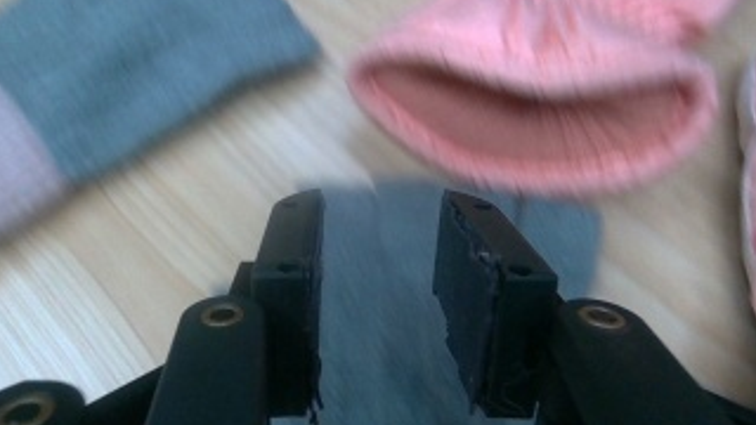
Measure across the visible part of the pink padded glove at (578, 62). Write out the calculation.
True size ≈ 9.5 cm
Edge pixels: (355, 62), (700, 62)
Apparent size = 700 - 355 = 345 px
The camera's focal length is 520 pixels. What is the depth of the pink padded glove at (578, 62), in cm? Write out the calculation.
Depth = focal length · true size / apparent size = 520 · 9.5 / 345 = 14.3 cm
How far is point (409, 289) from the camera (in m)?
0.151
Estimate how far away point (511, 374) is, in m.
0.077
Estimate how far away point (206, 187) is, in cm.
17.7
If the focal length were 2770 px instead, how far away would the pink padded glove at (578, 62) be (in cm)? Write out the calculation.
Depth = focal length · true size / apparent size = 2770 · 9.5 / 345 = 76.3 cm
